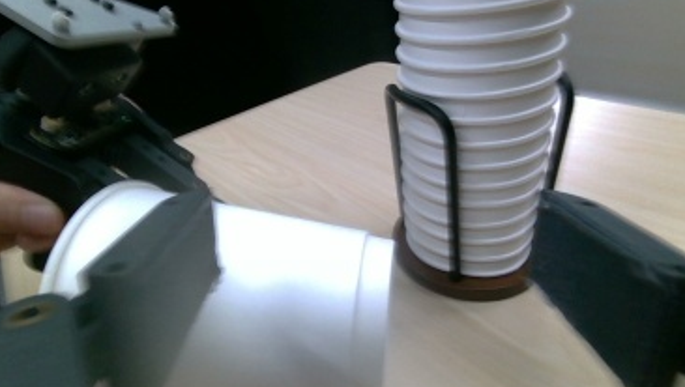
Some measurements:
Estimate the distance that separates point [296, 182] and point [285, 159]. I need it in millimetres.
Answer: 57 millimetres
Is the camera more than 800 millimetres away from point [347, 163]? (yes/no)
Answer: No
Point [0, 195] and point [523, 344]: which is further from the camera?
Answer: Point [523, 344]
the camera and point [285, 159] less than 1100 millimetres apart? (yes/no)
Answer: Yes
